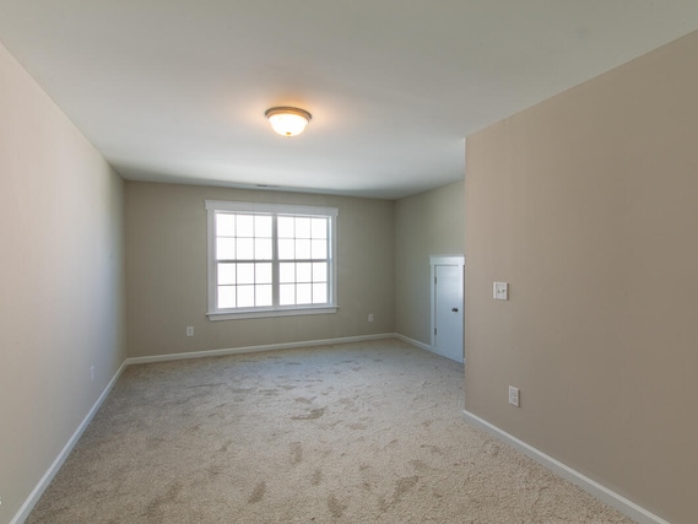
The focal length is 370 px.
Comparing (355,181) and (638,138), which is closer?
(638,138)

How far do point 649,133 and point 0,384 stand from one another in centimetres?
337

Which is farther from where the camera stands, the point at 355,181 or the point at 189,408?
the point at 355,181

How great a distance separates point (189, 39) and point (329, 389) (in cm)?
323

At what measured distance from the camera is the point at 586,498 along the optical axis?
206 centimetres

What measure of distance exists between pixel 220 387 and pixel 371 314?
2.90 m

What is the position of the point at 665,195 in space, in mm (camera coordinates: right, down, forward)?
(1541, -323, 1777)

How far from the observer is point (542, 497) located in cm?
208

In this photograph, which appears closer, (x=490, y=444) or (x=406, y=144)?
(x=490, y=444)

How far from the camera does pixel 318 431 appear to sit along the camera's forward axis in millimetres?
2914

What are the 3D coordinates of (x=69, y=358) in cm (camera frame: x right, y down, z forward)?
(-198, 69, 263)

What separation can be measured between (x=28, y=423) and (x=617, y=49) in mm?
3626

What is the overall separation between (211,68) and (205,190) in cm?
341

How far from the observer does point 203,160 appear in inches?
153

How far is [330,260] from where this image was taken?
5952 mm

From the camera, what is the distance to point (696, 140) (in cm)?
167

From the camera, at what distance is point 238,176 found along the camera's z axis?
4.60 m

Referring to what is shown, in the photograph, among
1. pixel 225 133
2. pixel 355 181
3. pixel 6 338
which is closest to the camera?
pixel 6 338

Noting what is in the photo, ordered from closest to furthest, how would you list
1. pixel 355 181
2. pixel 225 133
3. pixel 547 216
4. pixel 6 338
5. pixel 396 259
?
pixel 6 338 < pixel 547 216 < pixel 225 133 < pixel 355 181 < pixel 396 259

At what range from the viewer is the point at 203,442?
9.02 ft

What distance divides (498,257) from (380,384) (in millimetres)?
1992

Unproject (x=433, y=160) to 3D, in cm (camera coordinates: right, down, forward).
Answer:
(88, -106, 383)

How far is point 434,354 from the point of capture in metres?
5.24
